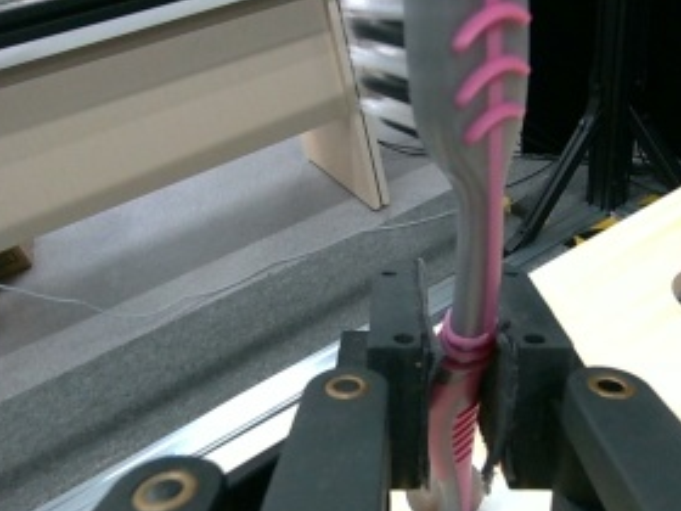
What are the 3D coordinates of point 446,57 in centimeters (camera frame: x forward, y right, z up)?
(6.2, 1.3, 2.4)

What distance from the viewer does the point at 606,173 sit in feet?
4.226

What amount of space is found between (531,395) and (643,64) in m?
1.330

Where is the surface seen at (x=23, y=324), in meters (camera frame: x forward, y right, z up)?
(1.649, -0.918, -0.204)

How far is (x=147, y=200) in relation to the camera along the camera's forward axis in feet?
7.107

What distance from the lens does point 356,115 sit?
60.21 inches

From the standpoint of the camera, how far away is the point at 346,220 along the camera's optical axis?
1710 millimetres

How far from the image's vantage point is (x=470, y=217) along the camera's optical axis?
0.238 ft

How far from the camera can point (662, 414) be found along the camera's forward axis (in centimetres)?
6.0

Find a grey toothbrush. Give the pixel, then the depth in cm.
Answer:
(477, 156), 6.8 cm

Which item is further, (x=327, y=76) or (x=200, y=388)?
(x=327, y=76)

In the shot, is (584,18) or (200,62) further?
(200,62)

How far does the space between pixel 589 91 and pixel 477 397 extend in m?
1.330

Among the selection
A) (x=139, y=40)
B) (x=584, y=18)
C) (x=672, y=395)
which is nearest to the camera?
(x=672, y=395)

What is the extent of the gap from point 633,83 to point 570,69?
149 mm

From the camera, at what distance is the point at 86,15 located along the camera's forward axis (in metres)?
0.723

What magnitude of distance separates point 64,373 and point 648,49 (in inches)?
63.84

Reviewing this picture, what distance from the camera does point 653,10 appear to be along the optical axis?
107.5 cm
